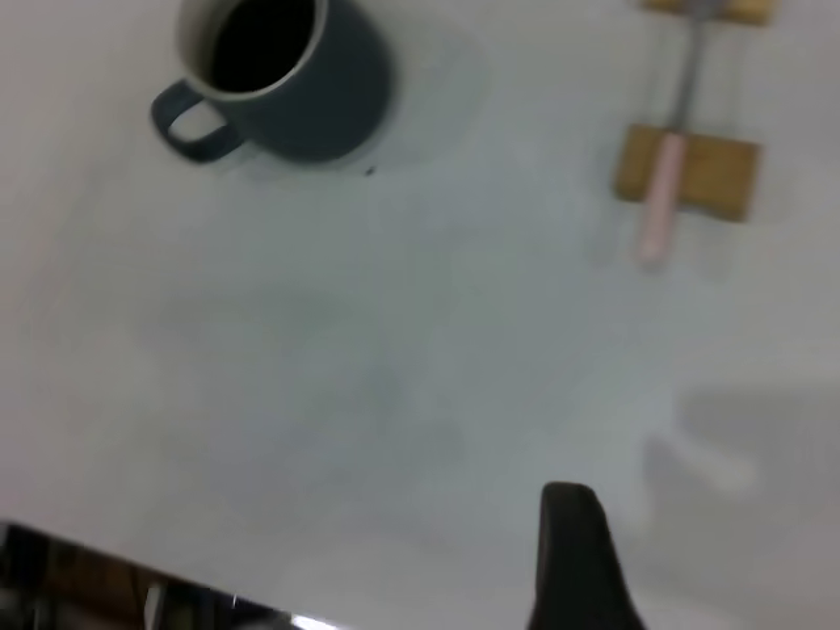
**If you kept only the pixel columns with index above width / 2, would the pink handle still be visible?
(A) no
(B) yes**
(B) yes

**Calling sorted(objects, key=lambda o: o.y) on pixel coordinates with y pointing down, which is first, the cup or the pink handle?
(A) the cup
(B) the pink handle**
(A) the cup

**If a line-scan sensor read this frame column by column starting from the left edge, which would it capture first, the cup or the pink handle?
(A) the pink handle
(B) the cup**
(B) the cup

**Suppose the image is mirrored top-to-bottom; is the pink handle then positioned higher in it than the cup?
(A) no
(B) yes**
(B) yes

